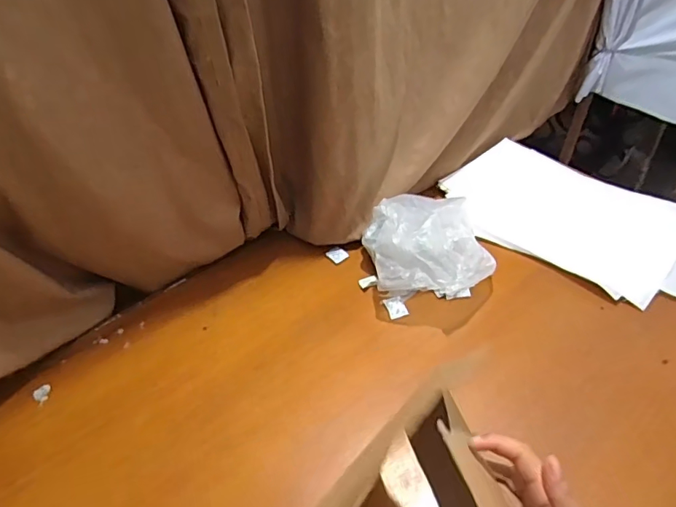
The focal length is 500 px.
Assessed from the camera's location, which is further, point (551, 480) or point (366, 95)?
point (366, 95)

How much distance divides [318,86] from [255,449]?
1.626 ft

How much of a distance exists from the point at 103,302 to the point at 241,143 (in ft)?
1.20

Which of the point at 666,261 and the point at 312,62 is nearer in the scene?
the point at 312,62

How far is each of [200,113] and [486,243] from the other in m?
0.52

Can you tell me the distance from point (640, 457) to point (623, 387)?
8.9 centimetres

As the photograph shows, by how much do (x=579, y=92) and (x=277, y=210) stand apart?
847 millimetres

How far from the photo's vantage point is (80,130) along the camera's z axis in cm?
58.4

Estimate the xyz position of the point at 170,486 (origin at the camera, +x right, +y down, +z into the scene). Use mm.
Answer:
(-209, 291, 624)

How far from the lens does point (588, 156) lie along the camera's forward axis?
1.84 metres

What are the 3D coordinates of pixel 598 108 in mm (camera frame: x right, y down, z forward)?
(897, -501, 1720)

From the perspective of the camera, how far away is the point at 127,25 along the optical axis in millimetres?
551

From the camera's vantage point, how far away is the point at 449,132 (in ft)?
3.00

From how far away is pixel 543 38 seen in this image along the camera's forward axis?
947 millimetres

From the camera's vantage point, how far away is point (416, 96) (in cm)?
83.1

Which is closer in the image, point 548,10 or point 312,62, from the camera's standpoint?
point 312,62

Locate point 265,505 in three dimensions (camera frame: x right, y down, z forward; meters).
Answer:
(-0.088, 0.307, 0.607)

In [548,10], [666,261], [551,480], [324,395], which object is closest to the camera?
[551,480]

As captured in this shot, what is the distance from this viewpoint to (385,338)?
2.492ft

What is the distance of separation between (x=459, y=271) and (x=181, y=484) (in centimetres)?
47.0

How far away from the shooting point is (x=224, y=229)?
83.0 cm

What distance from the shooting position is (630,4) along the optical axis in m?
1.04

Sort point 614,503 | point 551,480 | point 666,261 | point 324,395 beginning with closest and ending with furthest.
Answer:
point 551,480 < point 614,503 < point 324,395 < point 666,261
